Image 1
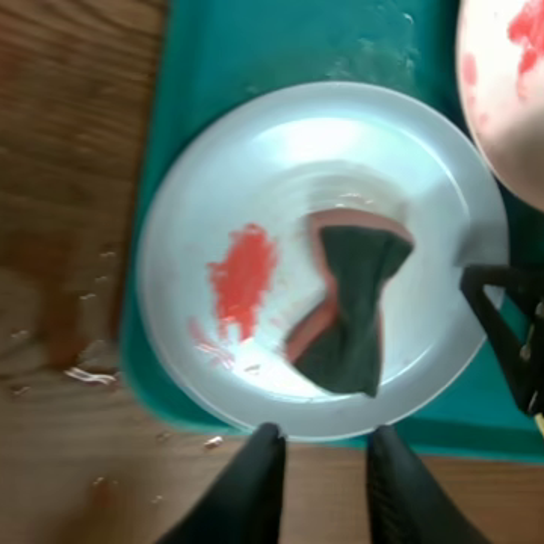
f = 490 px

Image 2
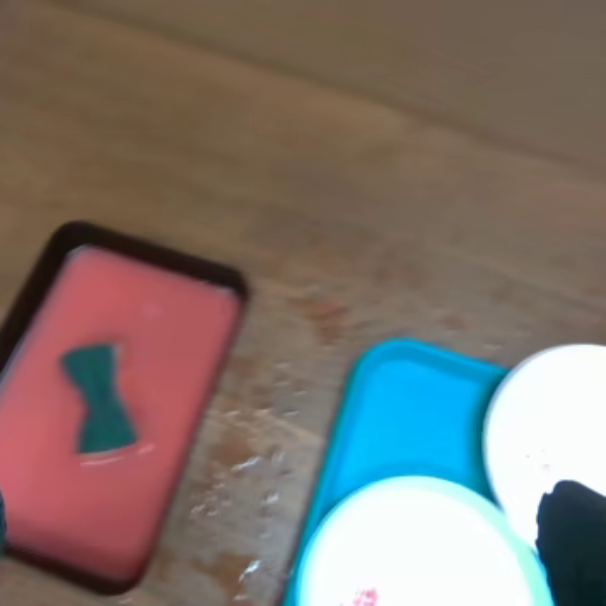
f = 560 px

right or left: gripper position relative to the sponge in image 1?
left
